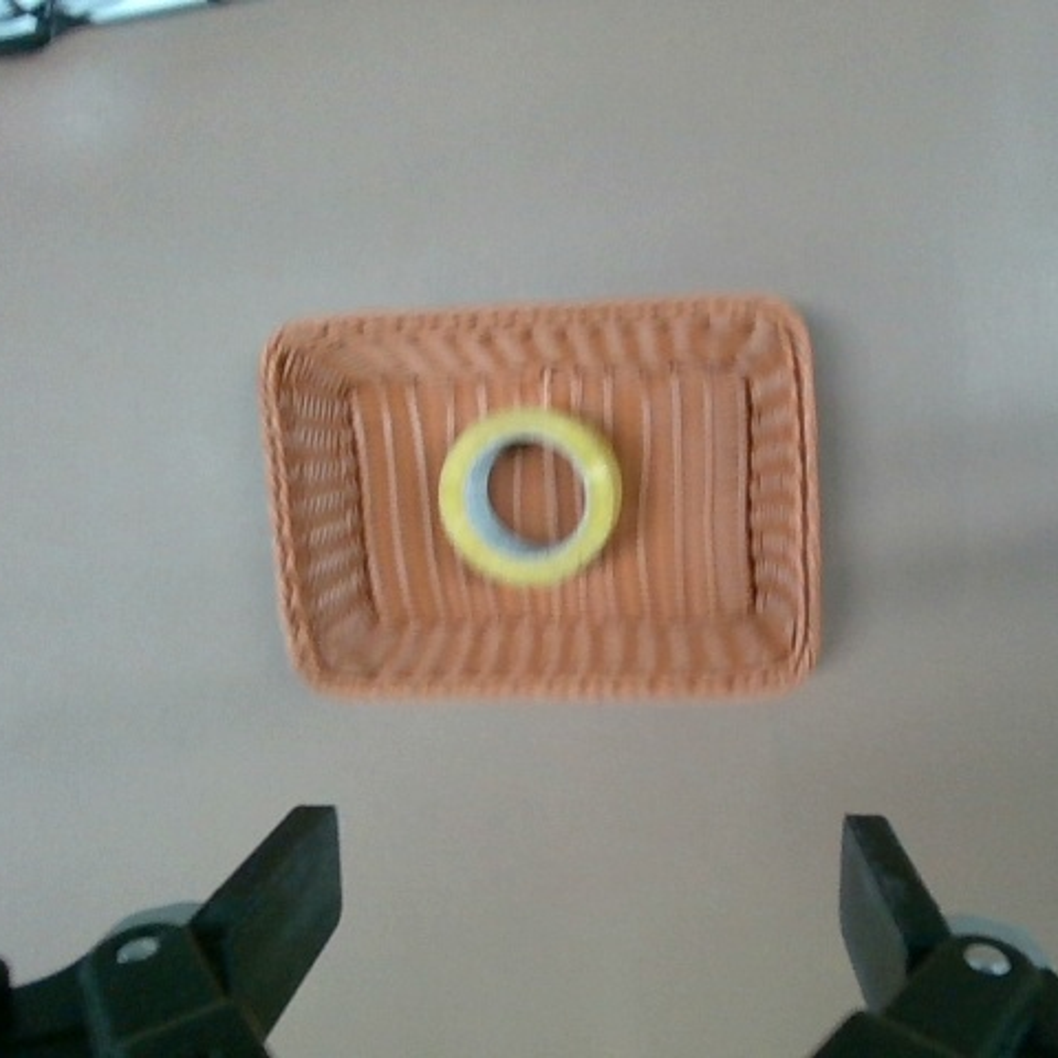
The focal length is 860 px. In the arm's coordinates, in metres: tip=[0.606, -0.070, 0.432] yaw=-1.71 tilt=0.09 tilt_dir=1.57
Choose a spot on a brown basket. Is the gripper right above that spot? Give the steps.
Brown basket: pixel (699, 596)
Spot straight below the gripper: (686, 565)
Error right in the picture ≈ 0.008 m
Error up in the picture ≈ -0.021 m
Picture right, in the arm's axes = (cos(yaw), sin(yaw)) = (cos(-1.71), sin(-1.71)) = (-0.139, -0.990)
Picture up, in the arm's axes = (-sin(yaw), cos(yaw)) = (0.990, -0.139)
Move = error right × picture right + error up × picture up = 0.008 × (-0.139, -0.990) + (-0.021) × (0.990, -0.139) = (-0.022, -0.005) m
Goal = tip + move = (0.606, -0.070) + (-0.022, -0.005) = (0.584, -0.075) m
Length of the move = √((-0.022)² + (-0.005)²) = 0.023 m
Lined up (within 0.02 m)? 0.023 ≥ 0.02, so no
